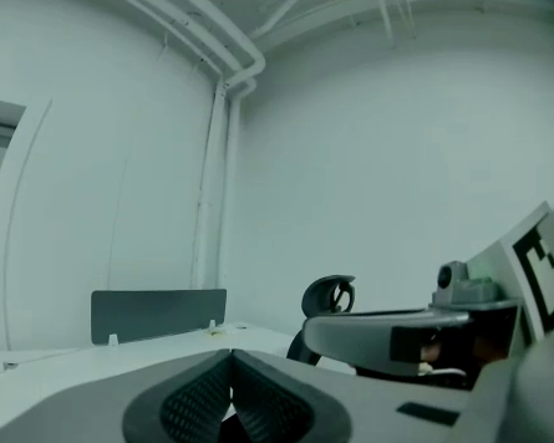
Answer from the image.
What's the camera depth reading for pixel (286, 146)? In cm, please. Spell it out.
one hundred forty-eight centimetres
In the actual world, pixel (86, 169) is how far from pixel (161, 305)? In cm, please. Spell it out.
seventy-five centimetres
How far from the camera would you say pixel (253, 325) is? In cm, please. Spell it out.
one hundred eighteen centimetres
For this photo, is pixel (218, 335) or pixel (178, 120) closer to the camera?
pixel (218, 335)
